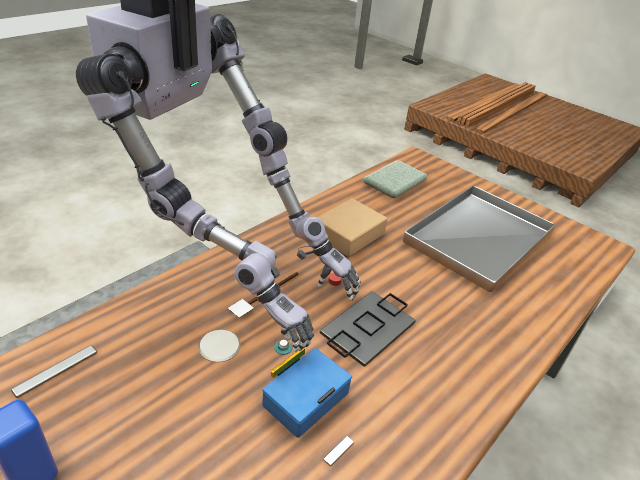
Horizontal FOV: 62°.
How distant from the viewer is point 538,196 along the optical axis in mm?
3911

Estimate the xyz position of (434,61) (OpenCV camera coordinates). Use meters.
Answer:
(1.337, -2.084, 6.163)

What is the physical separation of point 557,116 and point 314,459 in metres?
4.23

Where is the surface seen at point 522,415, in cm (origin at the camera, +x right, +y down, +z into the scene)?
(90.7, 78.6, 236.3)

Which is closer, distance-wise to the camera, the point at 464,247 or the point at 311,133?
the point at 464,247

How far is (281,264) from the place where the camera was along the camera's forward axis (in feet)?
6.02

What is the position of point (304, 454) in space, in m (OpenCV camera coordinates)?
(-0.038, 0.521, 1.282)

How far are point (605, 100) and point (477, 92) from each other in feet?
4.66

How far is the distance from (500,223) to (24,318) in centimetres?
224.2

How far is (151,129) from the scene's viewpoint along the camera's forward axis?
419.7 cm

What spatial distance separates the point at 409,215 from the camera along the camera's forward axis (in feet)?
7.05

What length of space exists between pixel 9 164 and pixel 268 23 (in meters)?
4.15

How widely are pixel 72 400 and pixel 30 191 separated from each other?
248.6cm

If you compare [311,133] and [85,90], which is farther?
[311,133]

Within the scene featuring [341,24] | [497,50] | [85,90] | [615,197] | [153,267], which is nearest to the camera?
[85,90]

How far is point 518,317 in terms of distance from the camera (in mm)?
1732

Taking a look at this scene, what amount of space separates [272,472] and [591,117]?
4529mm

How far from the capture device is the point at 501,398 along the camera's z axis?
146.7 cm

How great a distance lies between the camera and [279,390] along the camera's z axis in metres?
1.33

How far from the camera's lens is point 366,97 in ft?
16.79

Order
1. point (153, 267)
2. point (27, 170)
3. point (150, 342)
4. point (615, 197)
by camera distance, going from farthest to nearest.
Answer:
point (615, 197) → point (27, 170) → point (153, 267) → point (150, 342)

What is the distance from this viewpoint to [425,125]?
14.657ft

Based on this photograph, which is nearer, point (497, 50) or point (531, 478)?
point (531, 478)
